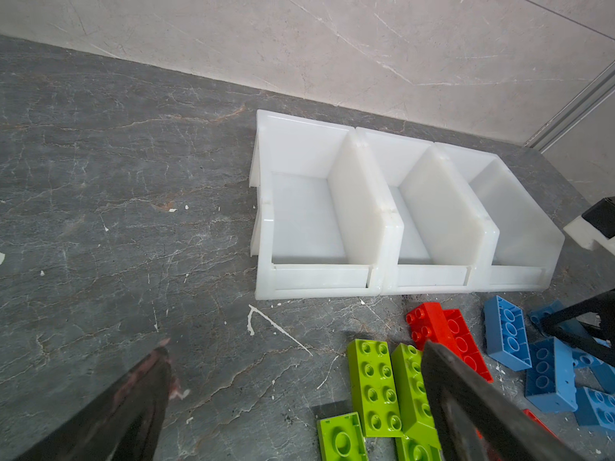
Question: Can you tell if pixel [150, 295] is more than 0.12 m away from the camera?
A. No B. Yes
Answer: B

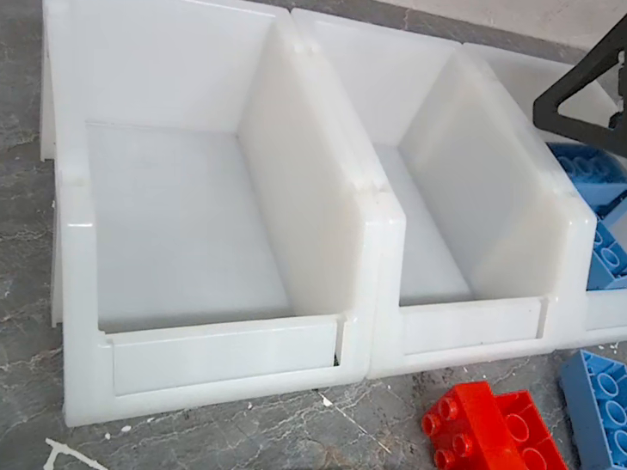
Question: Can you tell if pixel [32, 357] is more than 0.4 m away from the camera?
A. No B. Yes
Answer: A

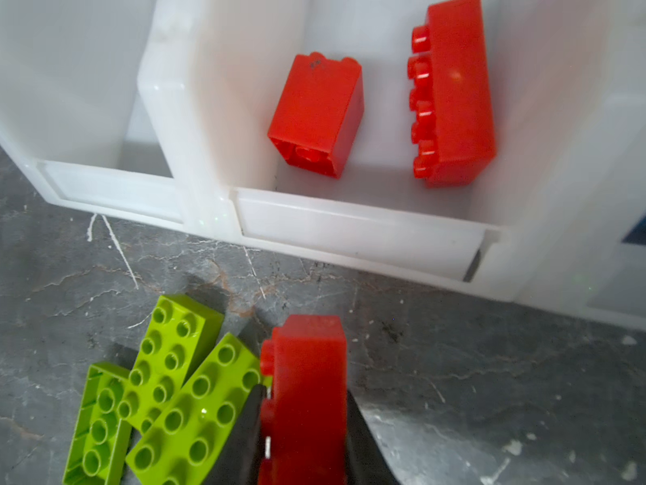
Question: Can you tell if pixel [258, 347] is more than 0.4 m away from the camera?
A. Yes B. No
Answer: B

